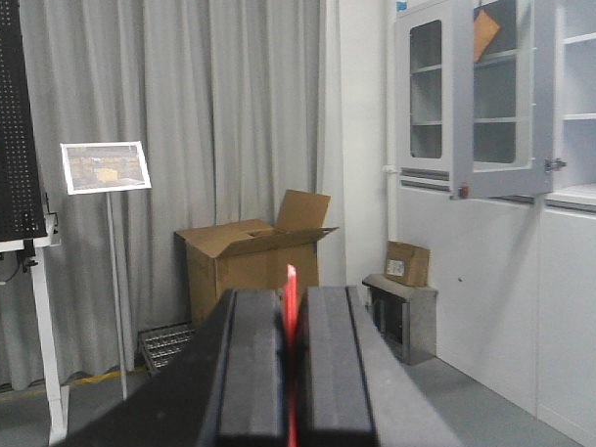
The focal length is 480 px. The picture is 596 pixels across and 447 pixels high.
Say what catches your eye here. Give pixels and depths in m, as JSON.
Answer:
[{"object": "red spoon", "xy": [292, 296], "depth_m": 0.098}]

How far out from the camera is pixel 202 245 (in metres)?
2.164

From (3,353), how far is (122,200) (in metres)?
0.856

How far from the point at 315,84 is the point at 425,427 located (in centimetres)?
269.0

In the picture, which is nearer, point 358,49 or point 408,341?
point 408,341

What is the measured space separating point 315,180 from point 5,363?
1.751 meters

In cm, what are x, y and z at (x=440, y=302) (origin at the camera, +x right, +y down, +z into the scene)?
(71.5, 39.6, 246.0)

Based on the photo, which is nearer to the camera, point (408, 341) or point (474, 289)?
point (474, 289)

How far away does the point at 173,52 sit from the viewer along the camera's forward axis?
7.688 ft

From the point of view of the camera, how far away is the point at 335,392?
7.6cm

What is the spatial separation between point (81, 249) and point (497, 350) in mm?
1929

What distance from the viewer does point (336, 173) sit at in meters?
2.729

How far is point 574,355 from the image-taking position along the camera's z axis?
1.800 meters

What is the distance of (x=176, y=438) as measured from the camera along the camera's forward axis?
0.203 feet

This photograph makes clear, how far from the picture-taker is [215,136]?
8.209 feet

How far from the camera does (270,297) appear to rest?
0.376 ft

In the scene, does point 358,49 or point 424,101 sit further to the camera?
point 358,49

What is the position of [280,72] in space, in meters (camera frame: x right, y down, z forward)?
(-0.095, -0.811, 2.552)
